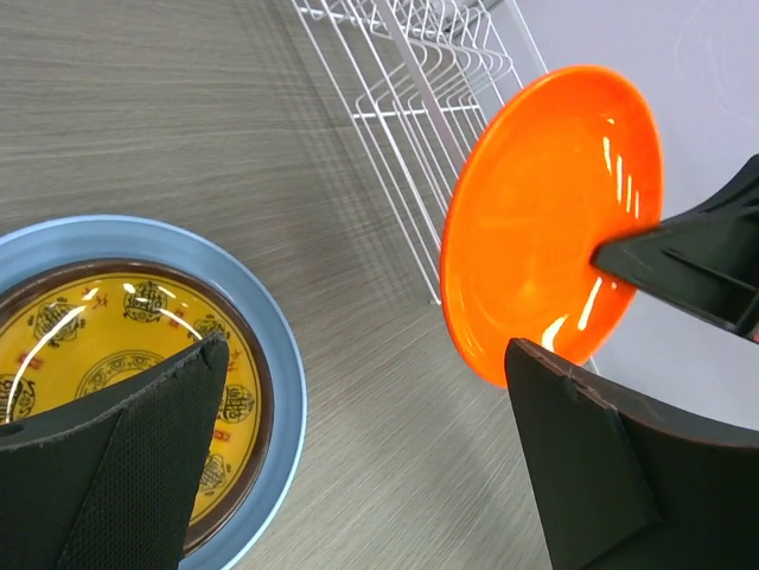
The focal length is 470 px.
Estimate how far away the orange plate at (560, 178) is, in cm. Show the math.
Real size ≈ 14.7 cm
Opposite edges: (497, 385), (602, 69)
Size in pixels = √((602 - 497)² + (385 - 69)²) = 333 px
Distance = focal length · real size / size in pixels = 470 · 14.7 / 333 = 20.7 cm
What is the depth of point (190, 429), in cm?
11.9
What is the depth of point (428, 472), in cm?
39.4
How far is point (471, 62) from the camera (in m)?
0.73
